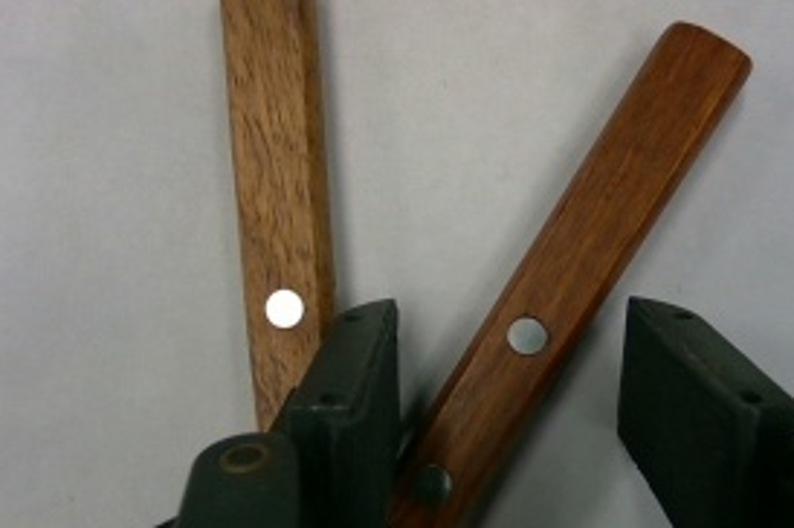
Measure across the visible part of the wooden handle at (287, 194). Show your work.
Actual size: about 1.4 cm
Endpoints: (238, 198), (325, 191)
Apparent size = sqrt((325 - 238)^2 + (198 - 191)^2) = 87 px
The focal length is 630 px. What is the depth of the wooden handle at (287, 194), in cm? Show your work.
Depth = focal length * actual size / apparent size = 630 * 1.4 / 87 = 10.1 cm
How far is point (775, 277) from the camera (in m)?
0.111
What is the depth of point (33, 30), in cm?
11.6
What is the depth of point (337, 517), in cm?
6.6
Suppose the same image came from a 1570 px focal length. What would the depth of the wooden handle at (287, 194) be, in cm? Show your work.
Depth = focal length * actual size / apparent size = 1570 * 1.4 / 87 = 25.3 cm
